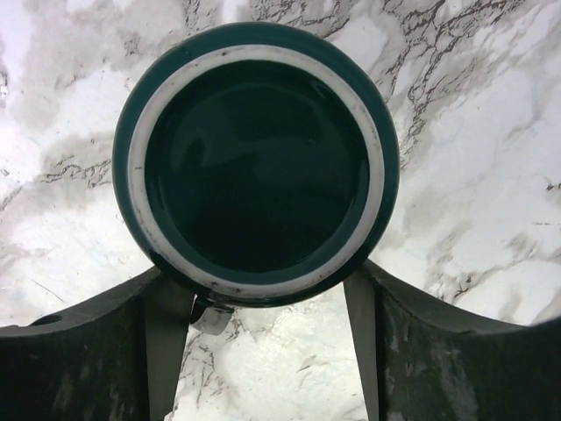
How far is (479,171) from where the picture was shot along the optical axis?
0.597 ft

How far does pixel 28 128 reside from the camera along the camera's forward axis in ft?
0.550

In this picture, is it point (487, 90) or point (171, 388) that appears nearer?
point (171, 388)

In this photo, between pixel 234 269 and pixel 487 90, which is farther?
pixel 487 90

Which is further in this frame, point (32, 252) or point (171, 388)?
point (32, 252)

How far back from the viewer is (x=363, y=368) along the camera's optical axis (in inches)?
4.55

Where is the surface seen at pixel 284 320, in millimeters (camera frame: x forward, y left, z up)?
(200, -1, -63)

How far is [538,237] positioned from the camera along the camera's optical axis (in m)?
0.193

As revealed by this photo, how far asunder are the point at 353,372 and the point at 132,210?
17.3 cm

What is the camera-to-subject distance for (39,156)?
17.1cm

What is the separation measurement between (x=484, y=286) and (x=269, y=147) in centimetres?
16.8

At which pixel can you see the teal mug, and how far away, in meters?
[256, 162], 0.105 meters

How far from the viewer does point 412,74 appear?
0.168m

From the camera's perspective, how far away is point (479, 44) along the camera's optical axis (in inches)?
6.52

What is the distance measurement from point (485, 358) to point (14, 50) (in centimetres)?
21.3

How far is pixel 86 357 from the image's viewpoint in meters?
0.066

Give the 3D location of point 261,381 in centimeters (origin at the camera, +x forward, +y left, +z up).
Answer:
(21.1, 1.3, -10.4)

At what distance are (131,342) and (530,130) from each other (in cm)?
20.5
